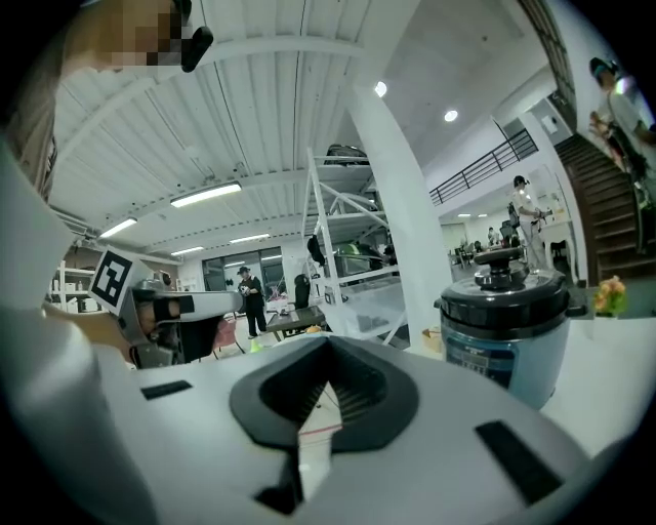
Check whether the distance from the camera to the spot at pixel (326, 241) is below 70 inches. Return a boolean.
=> true
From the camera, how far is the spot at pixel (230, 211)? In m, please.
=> About 3.225 metres.
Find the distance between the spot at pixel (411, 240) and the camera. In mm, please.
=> The camera is 833 millimetres from the spot at pixel (411, 240).
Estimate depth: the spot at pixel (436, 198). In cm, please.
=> It's 577.1 centimetres away.
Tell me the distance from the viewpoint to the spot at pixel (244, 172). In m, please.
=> Roughly 2.149 metres from the viewpoint.
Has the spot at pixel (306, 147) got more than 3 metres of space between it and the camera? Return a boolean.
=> false
